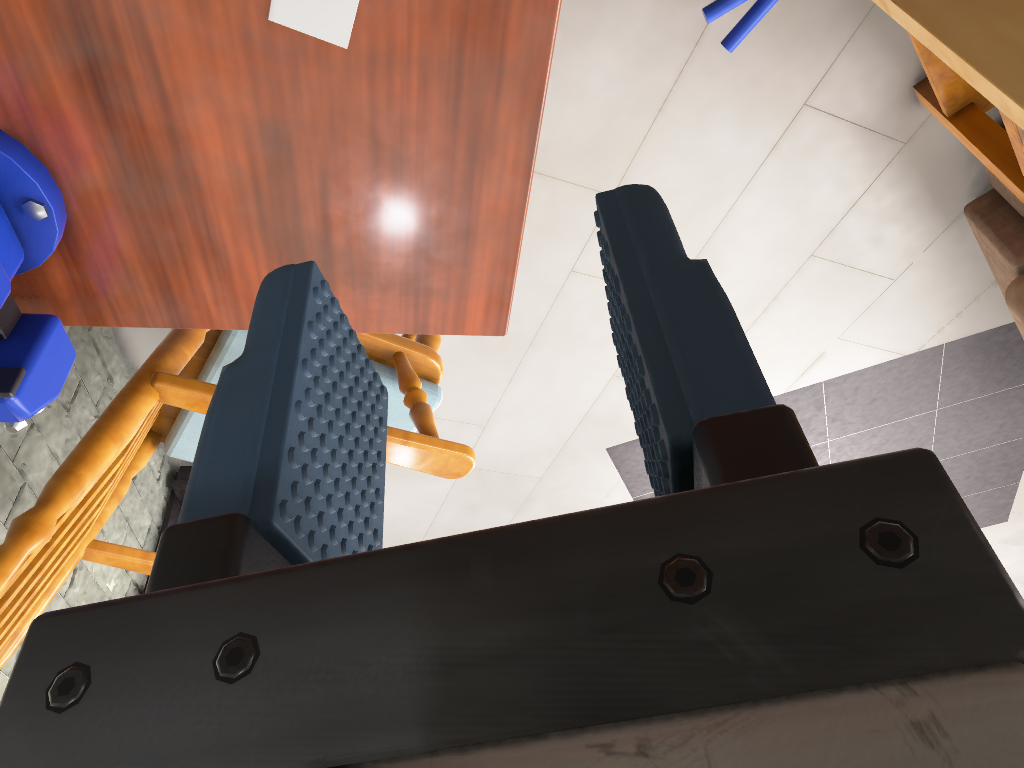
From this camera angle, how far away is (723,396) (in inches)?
3.19

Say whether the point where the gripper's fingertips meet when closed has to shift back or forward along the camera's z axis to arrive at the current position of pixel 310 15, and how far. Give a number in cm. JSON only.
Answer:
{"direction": "forward", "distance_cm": 33.7}

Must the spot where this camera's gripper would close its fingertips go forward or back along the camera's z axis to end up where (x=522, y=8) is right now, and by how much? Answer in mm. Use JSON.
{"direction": "forward", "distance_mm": 347}

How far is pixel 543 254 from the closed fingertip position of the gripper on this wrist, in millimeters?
1583

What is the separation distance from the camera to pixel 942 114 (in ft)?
4.46

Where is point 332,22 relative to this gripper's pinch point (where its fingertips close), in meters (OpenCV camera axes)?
(-0.117, -0.234, 0.342)

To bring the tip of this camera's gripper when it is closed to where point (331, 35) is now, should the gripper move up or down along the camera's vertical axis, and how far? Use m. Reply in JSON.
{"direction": "up", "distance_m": 0.228}

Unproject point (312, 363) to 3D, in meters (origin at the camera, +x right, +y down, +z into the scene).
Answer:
(-0.031, -0.003, 0.108)

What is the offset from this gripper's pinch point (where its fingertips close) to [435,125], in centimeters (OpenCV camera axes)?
(-5.3, -18.7, 40.5)

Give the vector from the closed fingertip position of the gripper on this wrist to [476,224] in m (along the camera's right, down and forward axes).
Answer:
(-0.025, -0.126, 0.478)

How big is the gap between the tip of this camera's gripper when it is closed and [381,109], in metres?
0.45

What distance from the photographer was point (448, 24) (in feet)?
1.58

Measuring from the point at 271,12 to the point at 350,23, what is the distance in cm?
5.2

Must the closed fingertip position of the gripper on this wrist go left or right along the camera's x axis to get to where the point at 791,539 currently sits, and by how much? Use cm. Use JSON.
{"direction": "right", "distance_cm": 3.2}

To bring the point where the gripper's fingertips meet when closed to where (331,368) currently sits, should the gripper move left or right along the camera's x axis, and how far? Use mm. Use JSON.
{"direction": "left", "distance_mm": 24}

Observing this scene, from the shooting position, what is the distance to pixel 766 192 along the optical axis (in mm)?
1607

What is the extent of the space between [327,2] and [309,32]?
0.03 meters

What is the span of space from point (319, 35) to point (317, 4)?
20 mm

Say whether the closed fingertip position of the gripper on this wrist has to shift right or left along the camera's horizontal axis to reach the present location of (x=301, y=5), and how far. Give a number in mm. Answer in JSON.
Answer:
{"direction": "left", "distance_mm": 136}

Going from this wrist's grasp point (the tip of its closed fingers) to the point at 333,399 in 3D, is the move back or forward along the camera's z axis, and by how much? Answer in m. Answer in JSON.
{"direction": "back", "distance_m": 0.019}
